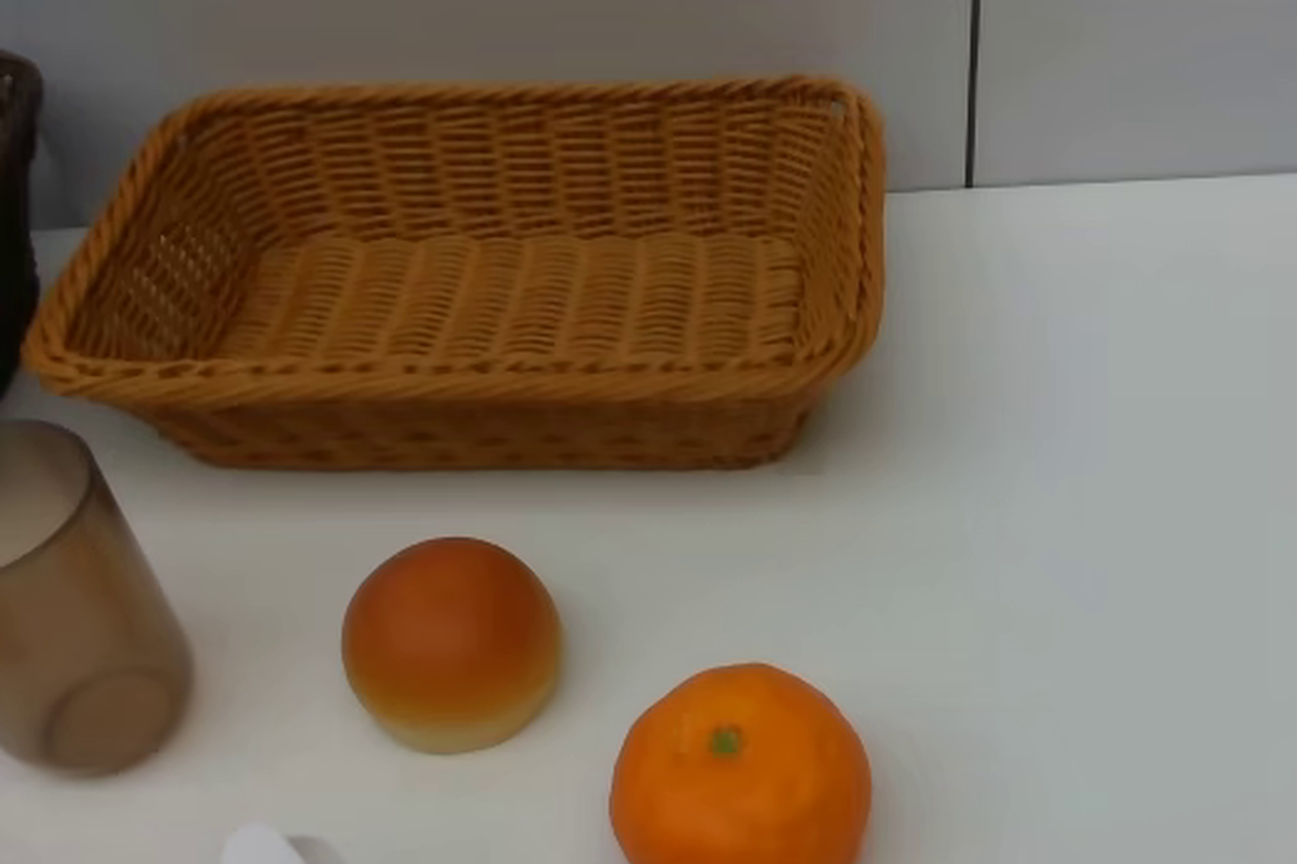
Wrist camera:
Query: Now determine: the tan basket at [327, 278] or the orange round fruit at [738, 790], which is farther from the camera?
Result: The tan basket.
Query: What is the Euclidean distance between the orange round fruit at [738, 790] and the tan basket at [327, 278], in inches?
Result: Approximately 13.9 inches.
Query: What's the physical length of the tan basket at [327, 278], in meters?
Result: Approximately 0.296 meters.
